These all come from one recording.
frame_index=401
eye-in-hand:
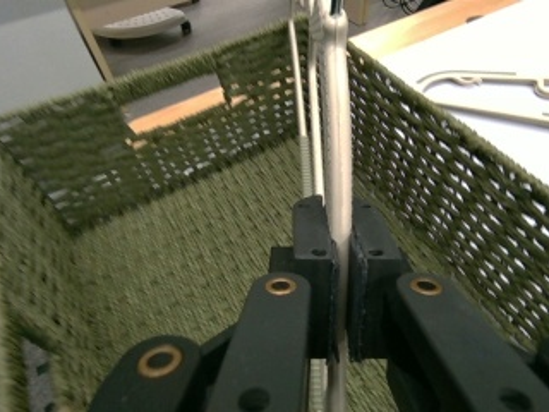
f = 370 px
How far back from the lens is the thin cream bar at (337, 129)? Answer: 0.085 meters
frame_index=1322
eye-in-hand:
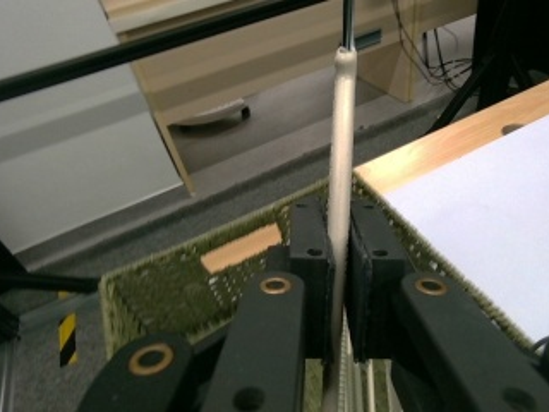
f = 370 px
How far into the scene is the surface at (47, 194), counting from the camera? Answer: 1.349 meters
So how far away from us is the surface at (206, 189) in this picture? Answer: 1.615 meters
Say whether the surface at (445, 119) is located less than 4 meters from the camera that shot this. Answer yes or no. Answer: yes
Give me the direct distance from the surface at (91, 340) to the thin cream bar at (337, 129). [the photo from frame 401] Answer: 0.251 meters
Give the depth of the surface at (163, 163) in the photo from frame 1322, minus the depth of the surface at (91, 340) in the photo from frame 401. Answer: 1.212 meters
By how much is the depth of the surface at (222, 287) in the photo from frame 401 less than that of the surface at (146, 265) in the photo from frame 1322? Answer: 0.049 meters
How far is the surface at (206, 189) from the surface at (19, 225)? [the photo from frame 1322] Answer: 0.682 meters
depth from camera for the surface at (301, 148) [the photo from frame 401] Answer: 0.351 meters
